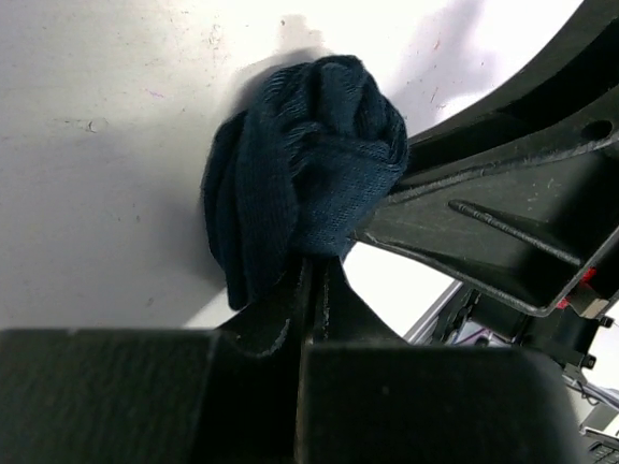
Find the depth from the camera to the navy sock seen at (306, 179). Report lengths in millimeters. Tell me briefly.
118 mm from the camera.
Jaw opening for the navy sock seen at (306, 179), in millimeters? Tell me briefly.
Around 66 mm, I'd say.
